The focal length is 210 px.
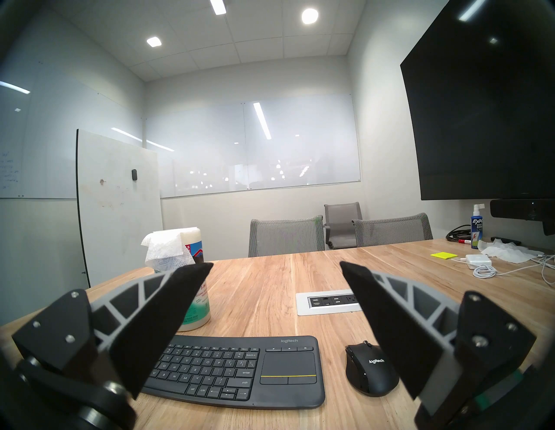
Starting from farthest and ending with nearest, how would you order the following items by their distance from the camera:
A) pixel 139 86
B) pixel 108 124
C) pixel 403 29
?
pixel 139 86, pixel 108 124, pixel 403 29

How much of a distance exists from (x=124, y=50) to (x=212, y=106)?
1345 mm

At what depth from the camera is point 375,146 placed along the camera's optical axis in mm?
2182

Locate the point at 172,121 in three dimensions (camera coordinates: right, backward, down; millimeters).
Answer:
(-1475, -2899, -1276)

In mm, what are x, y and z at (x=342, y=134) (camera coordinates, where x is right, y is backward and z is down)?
(899, -2723, -990)

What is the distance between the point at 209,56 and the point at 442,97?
9.194ft

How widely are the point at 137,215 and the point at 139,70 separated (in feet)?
6.920

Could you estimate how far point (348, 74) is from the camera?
2703 millimetres

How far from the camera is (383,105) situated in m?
1.870

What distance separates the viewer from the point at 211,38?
2.244 metres

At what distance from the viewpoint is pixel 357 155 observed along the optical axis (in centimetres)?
271.0

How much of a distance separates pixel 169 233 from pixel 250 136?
2627mm

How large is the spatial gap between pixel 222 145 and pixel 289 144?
924mm

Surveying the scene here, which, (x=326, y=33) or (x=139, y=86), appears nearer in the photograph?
(x=326, y=33)

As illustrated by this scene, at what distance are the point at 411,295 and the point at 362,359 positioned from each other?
0.258 metres

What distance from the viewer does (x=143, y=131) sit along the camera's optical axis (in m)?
2.898

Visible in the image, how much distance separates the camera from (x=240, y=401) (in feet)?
0.737

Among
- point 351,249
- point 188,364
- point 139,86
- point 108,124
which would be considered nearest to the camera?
point 188,364

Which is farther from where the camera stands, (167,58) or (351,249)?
(167,58)

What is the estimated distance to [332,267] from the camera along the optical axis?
78.2 centimetres

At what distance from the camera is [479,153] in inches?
30.17

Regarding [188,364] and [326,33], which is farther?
[326,33]

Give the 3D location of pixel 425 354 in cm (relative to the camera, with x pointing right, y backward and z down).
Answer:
(4.6, -5.4, 4.5)
